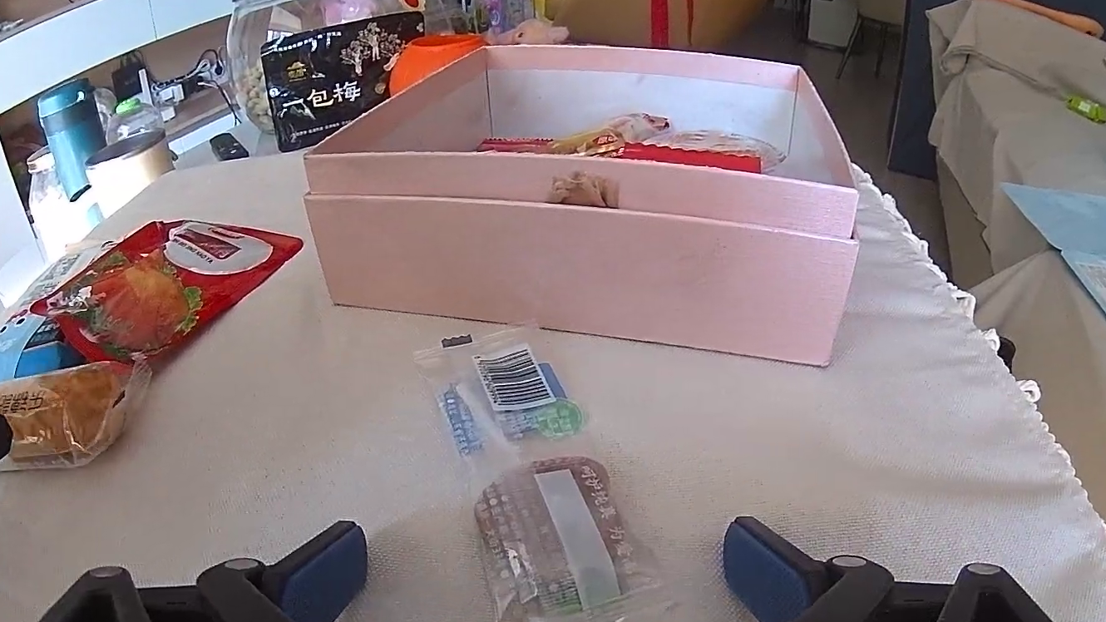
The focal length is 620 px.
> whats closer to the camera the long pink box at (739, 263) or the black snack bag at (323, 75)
The long pink box sits closer.
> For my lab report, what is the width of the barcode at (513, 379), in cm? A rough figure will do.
I'd put it at 2 cm.
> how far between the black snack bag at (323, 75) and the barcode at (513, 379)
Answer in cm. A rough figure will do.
approx 74 cm
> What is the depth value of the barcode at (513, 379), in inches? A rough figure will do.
Depth: 8 in.
